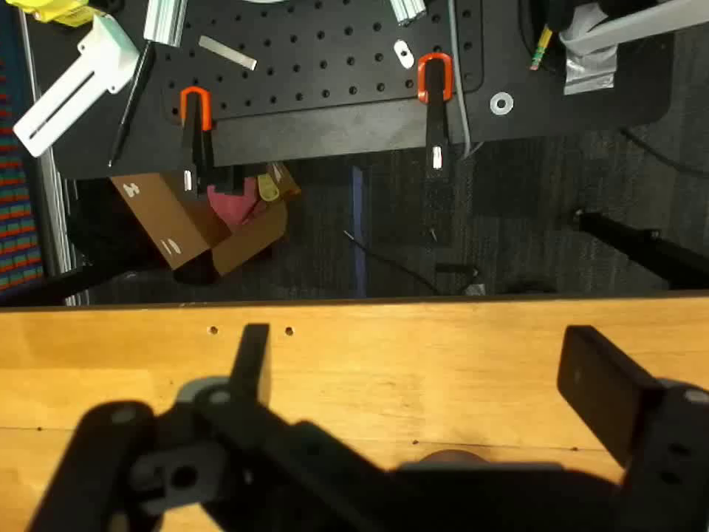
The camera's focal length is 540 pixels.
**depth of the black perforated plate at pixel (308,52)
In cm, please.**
50.0 cm.

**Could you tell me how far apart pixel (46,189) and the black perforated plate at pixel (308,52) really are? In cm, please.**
116.7 cm.

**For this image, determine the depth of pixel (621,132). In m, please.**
1.321 m.

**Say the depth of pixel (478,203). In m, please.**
1.417 m.

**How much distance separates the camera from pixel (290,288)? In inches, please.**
61.4 in.

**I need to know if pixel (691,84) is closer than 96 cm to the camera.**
Nope.

